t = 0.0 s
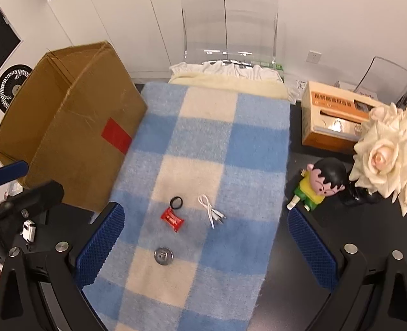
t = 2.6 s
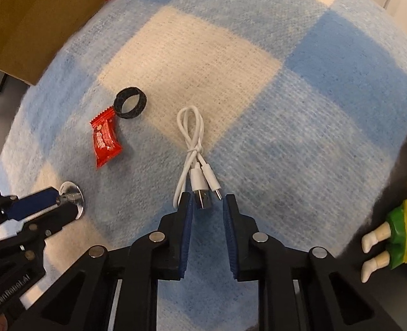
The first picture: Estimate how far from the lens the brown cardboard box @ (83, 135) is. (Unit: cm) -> 29.2 cm.
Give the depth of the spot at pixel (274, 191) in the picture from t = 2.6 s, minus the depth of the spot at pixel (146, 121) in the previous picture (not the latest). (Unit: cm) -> -33.5 cm.
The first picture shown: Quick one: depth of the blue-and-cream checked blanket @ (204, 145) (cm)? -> 42.4 cm.
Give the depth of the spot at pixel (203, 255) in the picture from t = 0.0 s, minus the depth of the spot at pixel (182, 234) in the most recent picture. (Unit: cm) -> 26.5 cm.
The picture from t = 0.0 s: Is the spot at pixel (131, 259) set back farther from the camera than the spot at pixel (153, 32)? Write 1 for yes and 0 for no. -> 0
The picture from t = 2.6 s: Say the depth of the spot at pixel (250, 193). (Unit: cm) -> 13.0 cm.
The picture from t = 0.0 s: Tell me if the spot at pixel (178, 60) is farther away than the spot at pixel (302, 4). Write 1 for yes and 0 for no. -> 1
